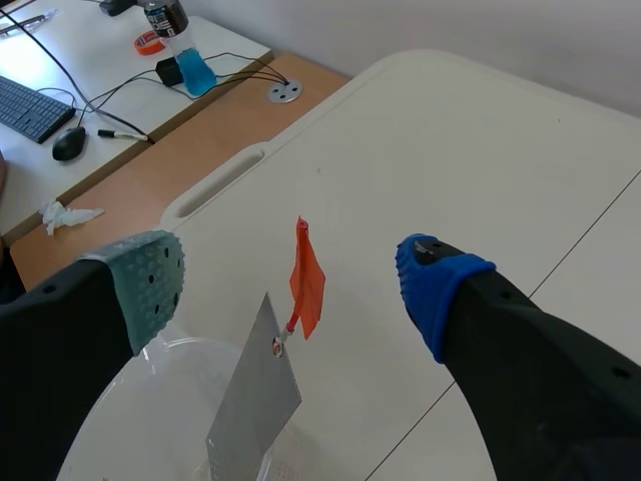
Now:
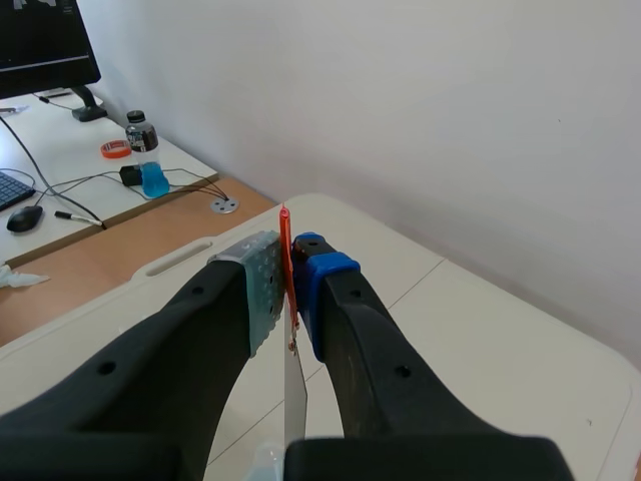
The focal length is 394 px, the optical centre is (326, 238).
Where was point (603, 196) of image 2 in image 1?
out of view
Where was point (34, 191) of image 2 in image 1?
[74, 110]
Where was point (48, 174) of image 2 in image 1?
[86, 87]
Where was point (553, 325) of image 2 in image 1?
out of view
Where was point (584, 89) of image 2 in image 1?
out of view
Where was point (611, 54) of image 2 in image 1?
out of view
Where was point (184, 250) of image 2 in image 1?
[226, 168]
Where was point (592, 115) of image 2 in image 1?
out of view
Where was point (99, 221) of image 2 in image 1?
[144, 136]
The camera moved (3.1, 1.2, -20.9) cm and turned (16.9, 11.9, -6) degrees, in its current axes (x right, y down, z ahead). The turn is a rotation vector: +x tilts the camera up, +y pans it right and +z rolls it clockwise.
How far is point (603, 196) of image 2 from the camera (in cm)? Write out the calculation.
In image 1: out of view, so can't triangulate
Depth ≈ 50.7 cm
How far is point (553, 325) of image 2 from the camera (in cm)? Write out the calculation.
In image 1: out of view, so can't triangulate
Depth ≈ 47.3 cm
